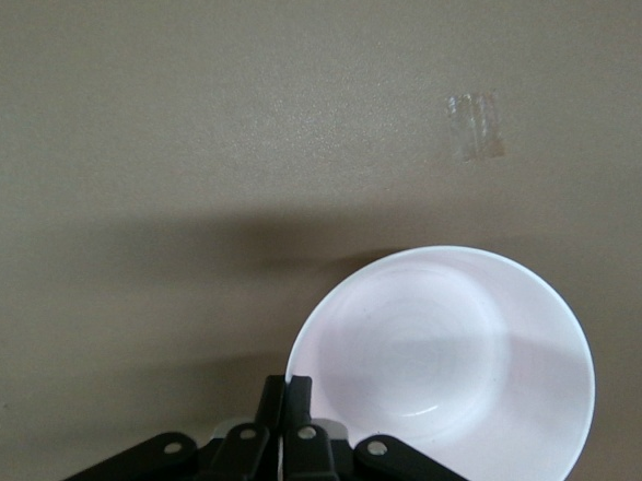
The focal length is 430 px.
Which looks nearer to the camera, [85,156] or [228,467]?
[228,467]

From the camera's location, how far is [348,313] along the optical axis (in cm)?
19.3

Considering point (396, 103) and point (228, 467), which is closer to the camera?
point (228, 467)

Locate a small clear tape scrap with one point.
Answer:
(476,126)

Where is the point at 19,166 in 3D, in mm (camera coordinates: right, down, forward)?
(-133, -32, 183)

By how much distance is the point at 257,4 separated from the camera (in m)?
0.18

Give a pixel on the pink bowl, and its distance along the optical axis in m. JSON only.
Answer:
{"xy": [442, 367], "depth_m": 0.199}

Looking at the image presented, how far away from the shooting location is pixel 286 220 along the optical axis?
190 mm

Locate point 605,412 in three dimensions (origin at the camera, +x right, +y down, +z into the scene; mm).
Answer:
(140, 85, 209)

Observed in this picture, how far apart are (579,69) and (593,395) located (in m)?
0.14

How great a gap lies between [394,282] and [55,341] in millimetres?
160

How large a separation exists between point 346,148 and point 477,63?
6.7 centimetres

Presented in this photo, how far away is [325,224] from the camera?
19.1 centimetres

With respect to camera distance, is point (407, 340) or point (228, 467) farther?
point (407, 340)

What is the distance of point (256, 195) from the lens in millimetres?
188

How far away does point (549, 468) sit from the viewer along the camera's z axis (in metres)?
0.15

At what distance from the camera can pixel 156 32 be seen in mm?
177

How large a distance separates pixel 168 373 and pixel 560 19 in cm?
23.7

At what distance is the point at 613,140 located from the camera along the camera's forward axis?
0.19 m
